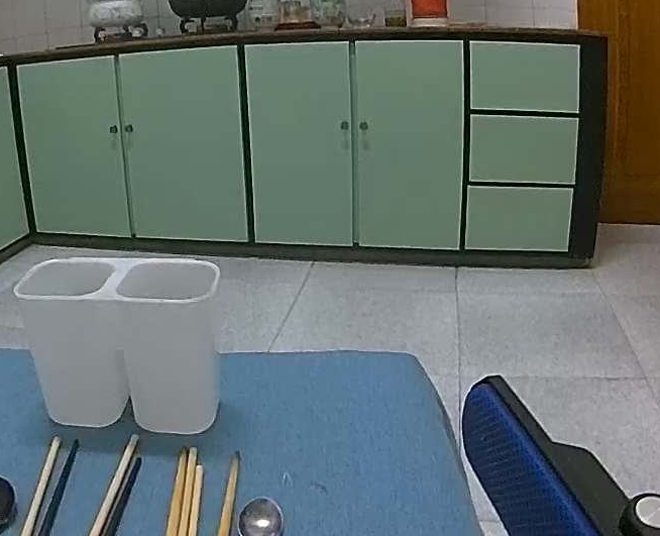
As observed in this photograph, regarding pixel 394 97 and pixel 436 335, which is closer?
pixel 436 335

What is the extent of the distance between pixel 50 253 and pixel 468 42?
171.4 cm

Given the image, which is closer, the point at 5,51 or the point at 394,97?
the point at 394,97

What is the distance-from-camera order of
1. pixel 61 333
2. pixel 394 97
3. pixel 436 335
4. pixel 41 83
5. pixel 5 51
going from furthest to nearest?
pixel 5 51 > pixel 41 83 > pixel 394 97 > pixel 436 335 > pixel 61 333

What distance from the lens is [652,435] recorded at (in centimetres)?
120.8

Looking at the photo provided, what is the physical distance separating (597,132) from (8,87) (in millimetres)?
2144

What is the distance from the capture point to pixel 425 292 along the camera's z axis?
1.930 meters

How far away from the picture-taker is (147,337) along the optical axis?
42.8 cm

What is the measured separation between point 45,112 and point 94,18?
0.425m

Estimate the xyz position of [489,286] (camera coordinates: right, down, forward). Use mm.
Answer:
(520, 65, 1966)

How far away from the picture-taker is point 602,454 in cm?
117.5

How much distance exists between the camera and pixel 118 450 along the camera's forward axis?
1.460 feet

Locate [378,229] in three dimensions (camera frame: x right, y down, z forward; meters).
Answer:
(0.167, -0.128, 2.109)

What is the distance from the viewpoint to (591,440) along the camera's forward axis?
1217 millimetres

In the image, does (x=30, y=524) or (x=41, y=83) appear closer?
(x=30, y=524)

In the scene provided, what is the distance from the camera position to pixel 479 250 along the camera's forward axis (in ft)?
6.821

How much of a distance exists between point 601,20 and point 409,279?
1.343 m

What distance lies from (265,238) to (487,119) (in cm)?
87.1

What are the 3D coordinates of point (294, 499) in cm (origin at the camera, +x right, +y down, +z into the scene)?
(-2.0, 16.0, 40.9)

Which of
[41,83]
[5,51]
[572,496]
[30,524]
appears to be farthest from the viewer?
[5,51]

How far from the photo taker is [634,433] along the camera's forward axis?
122.0cm

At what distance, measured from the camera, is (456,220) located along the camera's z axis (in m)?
2.050

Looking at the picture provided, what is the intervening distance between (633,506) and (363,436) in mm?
407
